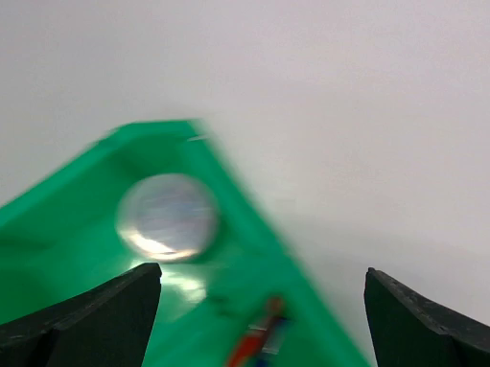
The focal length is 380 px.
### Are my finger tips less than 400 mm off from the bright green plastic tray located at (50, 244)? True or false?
true

